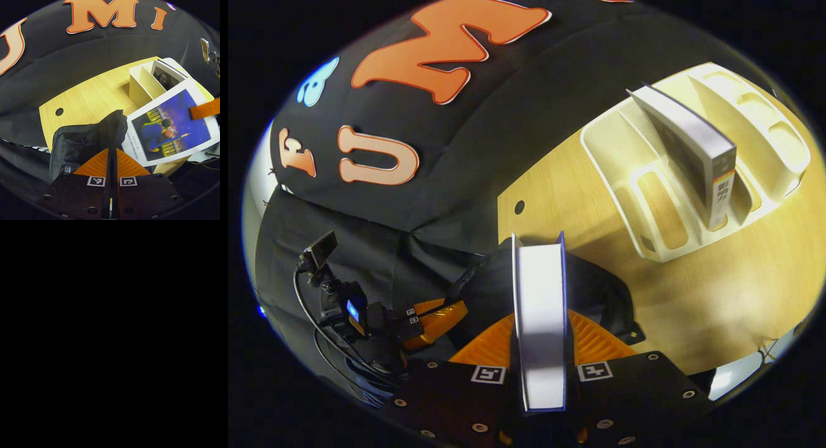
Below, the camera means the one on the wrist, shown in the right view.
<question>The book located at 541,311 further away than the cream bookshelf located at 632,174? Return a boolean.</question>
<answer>False</answer>
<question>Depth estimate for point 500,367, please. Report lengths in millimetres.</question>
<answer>67 millimetres</answer>
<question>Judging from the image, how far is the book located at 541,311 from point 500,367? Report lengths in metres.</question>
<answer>0.059 metres</answer>
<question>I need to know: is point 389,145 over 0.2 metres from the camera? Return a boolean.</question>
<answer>True</answer>
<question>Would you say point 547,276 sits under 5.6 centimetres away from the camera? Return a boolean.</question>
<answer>False</answer>
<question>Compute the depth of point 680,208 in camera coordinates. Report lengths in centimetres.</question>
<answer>29.7 centimetres</answer>
